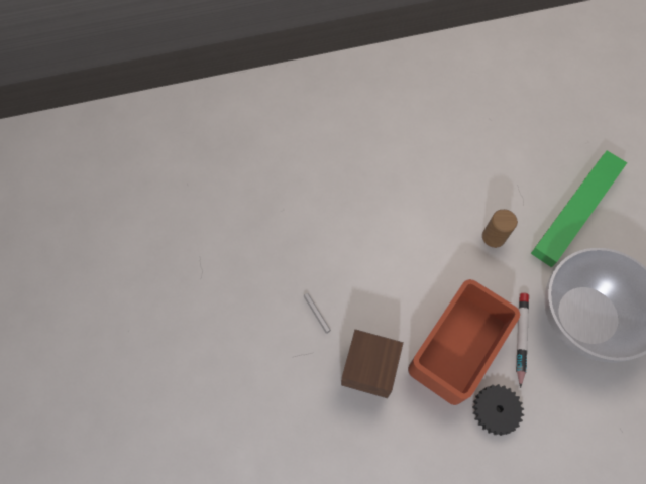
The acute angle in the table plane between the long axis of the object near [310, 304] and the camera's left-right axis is 59°.
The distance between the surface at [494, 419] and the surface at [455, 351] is 7cm.
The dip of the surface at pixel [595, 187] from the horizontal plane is 0°.
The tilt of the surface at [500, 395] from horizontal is 0°.
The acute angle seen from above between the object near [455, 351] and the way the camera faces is 38°.
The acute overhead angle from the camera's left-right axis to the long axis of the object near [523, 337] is 80°.
